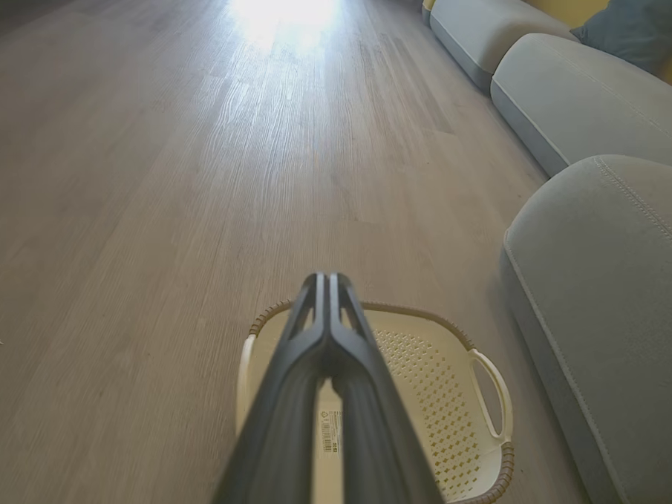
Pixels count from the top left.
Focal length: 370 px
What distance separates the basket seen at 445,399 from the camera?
510 millimetres
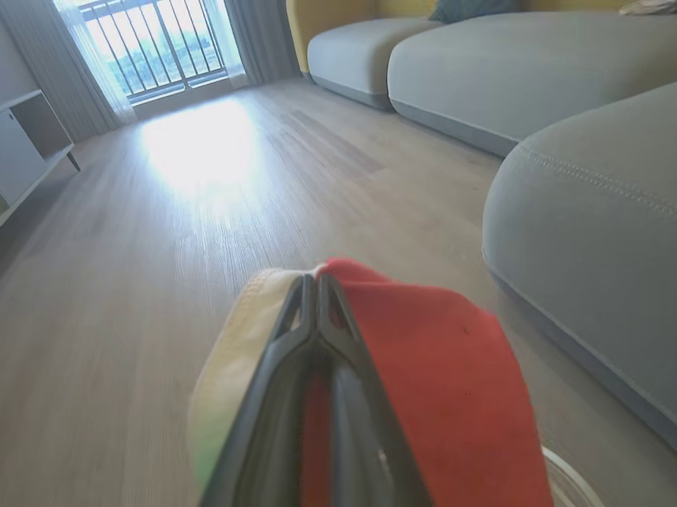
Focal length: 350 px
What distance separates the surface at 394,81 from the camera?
1507 millimetres
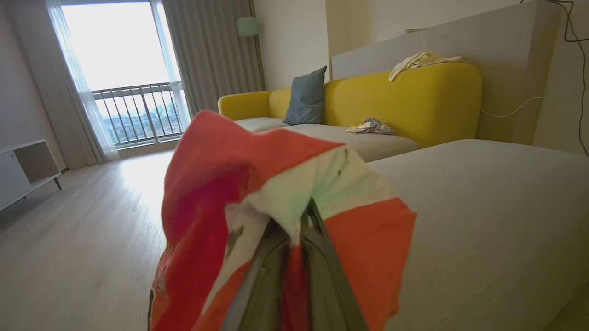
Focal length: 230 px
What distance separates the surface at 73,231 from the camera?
1294 millimetres
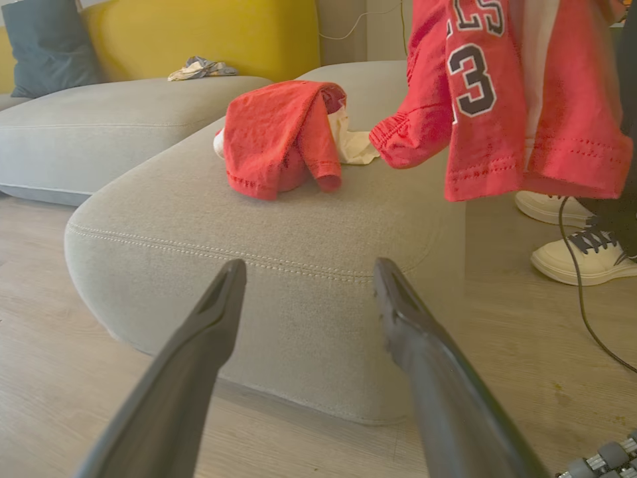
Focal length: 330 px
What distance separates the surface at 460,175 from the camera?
170 millimetres
